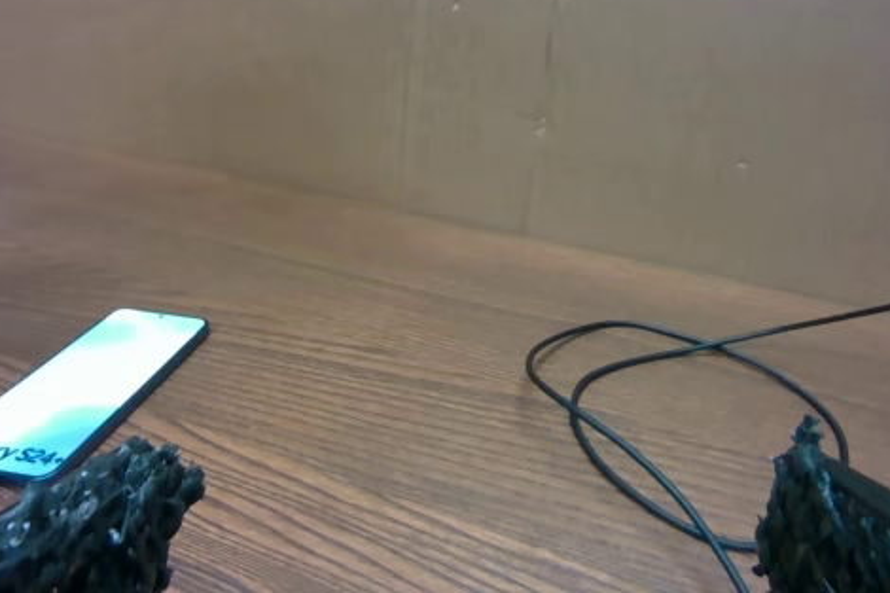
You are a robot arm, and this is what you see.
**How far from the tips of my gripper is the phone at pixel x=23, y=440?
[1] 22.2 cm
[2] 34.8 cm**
2

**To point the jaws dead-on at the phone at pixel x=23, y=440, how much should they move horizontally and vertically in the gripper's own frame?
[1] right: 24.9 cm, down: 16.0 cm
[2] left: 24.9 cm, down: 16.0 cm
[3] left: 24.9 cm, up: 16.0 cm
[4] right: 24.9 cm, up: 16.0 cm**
2

